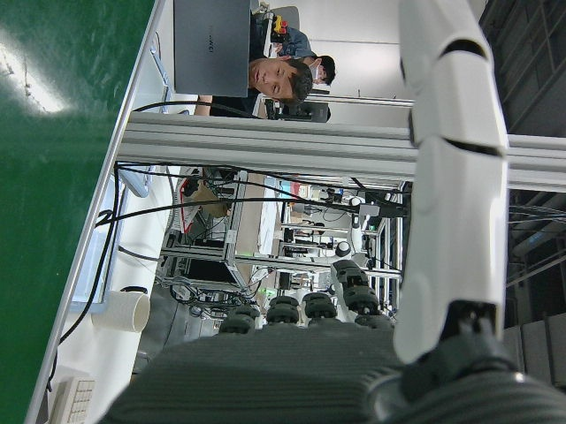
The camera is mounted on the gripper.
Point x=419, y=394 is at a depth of 7.0 cm.
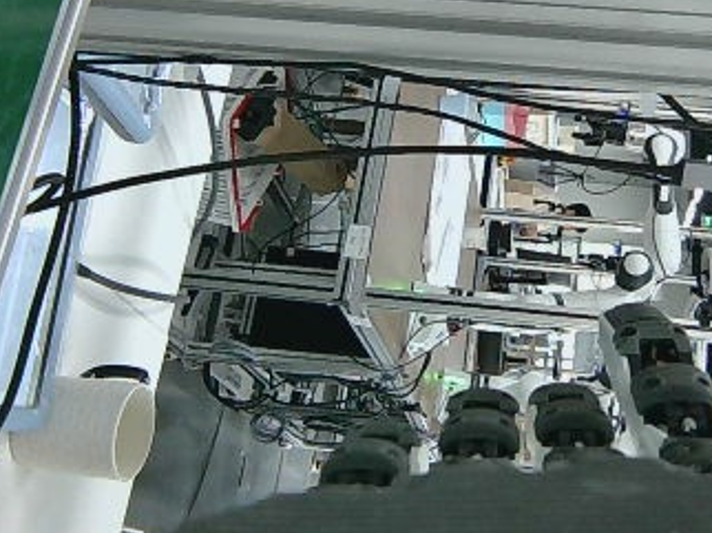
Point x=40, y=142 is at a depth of 36.6 cm.
